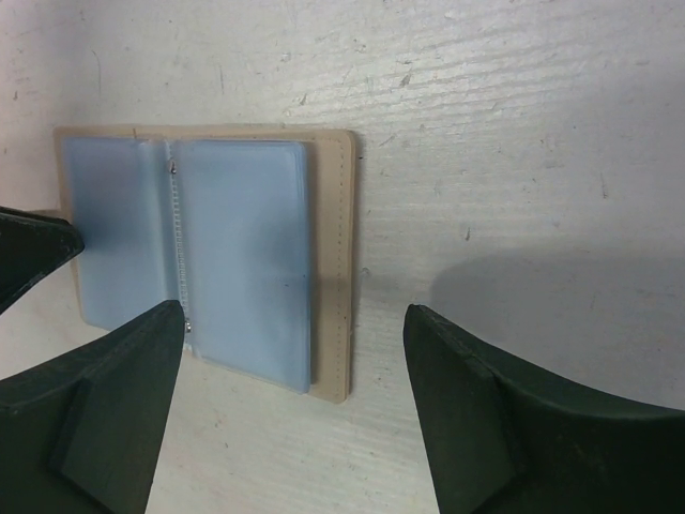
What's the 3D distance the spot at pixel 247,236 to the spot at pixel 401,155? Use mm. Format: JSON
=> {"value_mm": 68}
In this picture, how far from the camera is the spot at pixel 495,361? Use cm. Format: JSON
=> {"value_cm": 9.8}
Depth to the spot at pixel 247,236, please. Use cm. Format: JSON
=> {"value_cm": 18.2}
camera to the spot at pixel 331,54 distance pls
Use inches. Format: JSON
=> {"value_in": 6.0}
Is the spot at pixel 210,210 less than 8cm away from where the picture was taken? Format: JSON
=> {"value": false}
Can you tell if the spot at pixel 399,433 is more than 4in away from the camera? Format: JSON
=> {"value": true}
